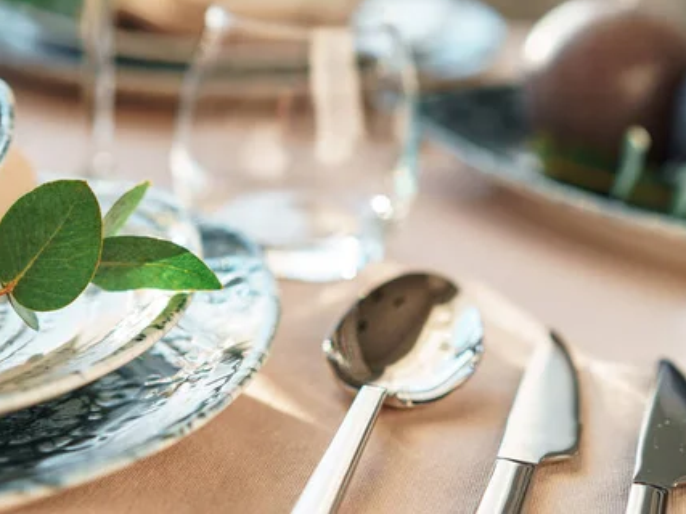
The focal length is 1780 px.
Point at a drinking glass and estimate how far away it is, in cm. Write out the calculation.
Position in the image: (299, 140)
Endpoints: (219, 5), (370, 259)
Size in the image = √((370 − 219)² + (259 − 5)²) = 295 px
Real size ≈ 10.6 cm
Depth = focal length × real size / size in the image = 1780 × 10.6 / 295 = 64.0 cm
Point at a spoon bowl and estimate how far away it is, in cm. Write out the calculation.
Position in the image: (408, 339)
Endpoints: (326, 357), (482, 325)
Size in the image = √((482 − 326)² + (357 − 325)²) = 159 px
Real size ≈ 4.8 cm
Depth = focal length × real size / size in the image = 1780 × 4.8 / 159 = 53.7 cm
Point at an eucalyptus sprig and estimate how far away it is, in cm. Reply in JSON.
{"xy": [37, 273], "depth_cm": 47.5}
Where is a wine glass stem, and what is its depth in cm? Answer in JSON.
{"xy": [102, 39], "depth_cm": 69.0}
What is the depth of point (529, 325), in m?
0.588
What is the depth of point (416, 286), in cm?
56.3
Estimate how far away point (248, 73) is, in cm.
61.7
